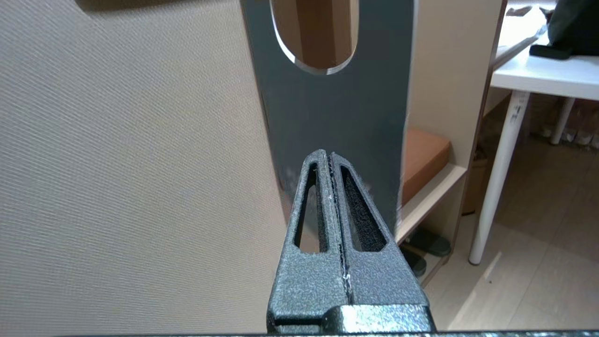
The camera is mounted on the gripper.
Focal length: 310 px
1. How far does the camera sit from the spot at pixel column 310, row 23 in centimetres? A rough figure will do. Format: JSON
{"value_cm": 19}
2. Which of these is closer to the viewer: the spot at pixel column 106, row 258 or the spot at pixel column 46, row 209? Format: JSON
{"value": "spot at pixel column 46, row 209"}
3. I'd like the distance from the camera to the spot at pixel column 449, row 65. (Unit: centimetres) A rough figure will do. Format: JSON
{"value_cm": 81}
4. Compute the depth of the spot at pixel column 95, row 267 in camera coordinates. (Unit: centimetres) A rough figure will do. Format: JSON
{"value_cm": 16}
